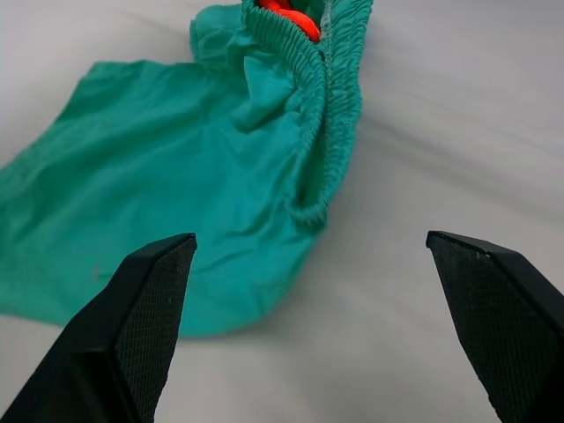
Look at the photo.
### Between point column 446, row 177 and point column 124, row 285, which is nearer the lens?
point column 124, row 285

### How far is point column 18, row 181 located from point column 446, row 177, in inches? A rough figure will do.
13

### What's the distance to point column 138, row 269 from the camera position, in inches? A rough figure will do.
3

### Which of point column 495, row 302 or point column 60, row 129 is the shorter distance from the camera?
point column 495, row 302

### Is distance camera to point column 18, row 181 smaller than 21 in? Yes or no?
yes

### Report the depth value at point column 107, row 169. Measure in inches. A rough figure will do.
11

